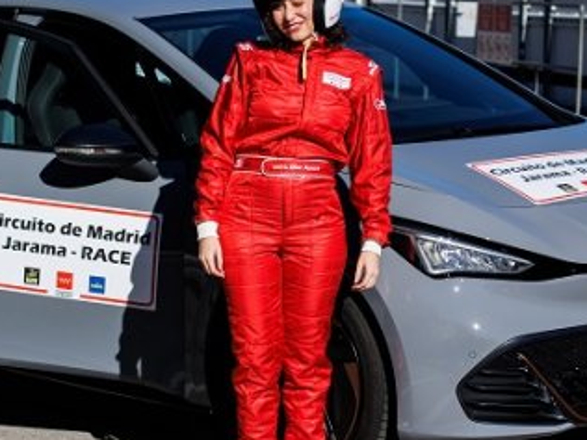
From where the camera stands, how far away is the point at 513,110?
7.21 meters

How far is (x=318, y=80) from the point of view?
5.76 metres

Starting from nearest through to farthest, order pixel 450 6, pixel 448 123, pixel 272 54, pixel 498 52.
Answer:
pixel 272 54, pixel 448 123, pixel 498 52, pixel 450 6

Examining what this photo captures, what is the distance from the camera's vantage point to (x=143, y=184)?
647cm

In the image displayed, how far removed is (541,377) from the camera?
5.96 meters

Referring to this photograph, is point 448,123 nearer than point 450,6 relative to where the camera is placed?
Yes

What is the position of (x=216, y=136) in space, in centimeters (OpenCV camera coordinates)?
(-21, -23, 582)

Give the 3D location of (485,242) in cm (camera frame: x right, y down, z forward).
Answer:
(54, 6, 593)

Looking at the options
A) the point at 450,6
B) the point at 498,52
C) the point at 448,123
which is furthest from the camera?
the point at 450,6

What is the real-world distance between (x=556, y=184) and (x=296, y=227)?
94 centimetres

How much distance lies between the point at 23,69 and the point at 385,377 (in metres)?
1.95

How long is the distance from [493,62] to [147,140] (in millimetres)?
12859

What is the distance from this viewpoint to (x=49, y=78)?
7.11 m

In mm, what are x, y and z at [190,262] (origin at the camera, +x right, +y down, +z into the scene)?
(-311, 129, 6316)

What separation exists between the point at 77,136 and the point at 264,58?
87 centimetres

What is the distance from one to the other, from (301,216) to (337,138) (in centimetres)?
24

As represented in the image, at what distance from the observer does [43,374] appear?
6895 mm

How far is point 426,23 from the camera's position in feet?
76.1

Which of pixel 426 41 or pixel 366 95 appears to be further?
pixel 426 41

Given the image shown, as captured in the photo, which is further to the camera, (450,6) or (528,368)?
(450,6)

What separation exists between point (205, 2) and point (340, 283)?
1671 mm

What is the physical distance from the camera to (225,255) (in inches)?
229

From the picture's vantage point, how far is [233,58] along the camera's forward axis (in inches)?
232
